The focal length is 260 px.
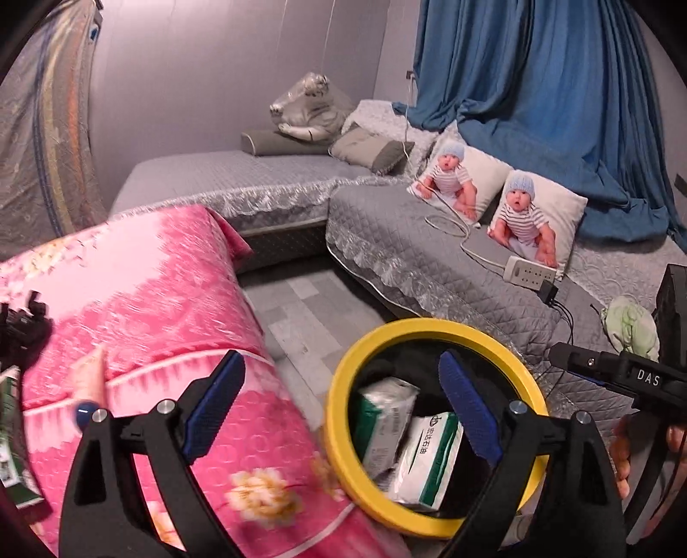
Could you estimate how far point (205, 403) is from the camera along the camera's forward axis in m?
0.073

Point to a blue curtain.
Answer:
(537, 86)

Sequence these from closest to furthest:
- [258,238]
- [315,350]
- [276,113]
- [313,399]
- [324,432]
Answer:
[324,432], [313,399], [315,350], [258,238], [276,113]

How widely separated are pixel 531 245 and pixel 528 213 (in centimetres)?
13.5

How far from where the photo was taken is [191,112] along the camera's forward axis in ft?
4.132

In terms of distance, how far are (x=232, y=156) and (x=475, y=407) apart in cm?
171.5

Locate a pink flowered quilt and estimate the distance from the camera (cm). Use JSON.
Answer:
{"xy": [150, 322], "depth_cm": 21.5}

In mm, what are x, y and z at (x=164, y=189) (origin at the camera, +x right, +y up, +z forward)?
(-725, 362, 845)

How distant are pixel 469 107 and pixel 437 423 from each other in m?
1.539

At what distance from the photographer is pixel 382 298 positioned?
1032 millimetres

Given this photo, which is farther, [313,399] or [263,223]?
[263,223]

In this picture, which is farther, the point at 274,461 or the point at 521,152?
the point at 521,152

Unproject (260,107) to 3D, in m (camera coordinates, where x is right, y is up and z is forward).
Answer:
(-0.593, 1.226, 1.530)

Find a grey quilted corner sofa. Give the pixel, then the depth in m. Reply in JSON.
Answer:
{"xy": [430, 258], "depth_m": 0.773}

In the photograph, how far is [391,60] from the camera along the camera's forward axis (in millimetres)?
1681

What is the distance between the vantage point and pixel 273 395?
22.7 cm

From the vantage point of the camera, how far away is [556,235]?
785 mm

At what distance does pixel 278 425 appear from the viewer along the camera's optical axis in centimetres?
19.4

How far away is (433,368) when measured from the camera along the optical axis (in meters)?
0.348

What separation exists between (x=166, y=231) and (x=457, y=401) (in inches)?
17.42
